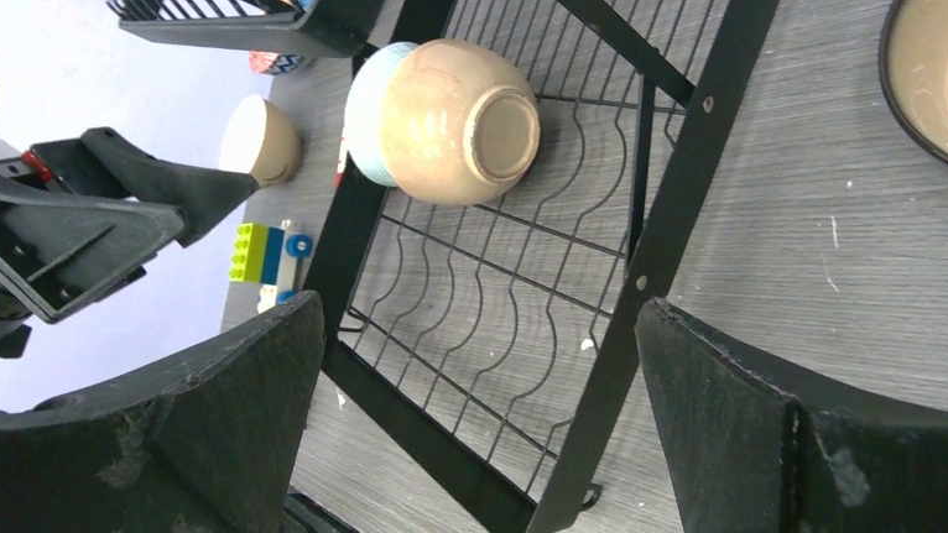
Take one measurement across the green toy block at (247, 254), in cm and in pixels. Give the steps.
Real size ≈ 6.2 cm
Edges: (244, 280), (253, 223)
Size in pixels = sqrt((253 - 244)^2 + (280 - 223)^2) = 58 px
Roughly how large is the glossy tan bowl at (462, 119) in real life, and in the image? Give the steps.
Real size ≈ 10.3 cm
Edges: (460, 41), (460, 204)
Size in pixels = 204 - 41 = 163 px
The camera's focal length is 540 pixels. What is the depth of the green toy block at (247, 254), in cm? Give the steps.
Depth = focal length * real size / size in pixels = 540 * 6.2 / 58 = 57.7 cm
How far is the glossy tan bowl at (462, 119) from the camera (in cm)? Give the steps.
Depth = focal length * real size / size in pixels = 540 * 10.3 / 163 = 34.1 cm
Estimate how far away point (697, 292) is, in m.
0.303
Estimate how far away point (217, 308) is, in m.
0.810
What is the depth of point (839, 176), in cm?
26.6
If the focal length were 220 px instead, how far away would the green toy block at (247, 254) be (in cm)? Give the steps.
Depth = focal length * real size / size in pixels = 220 * 6.2 / 58 = 23.5 cm
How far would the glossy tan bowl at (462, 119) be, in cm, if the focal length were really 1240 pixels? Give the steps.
Depth = focal length * real size / size in pixels = 1240 * 10.3 / 163 = 78.4 cm
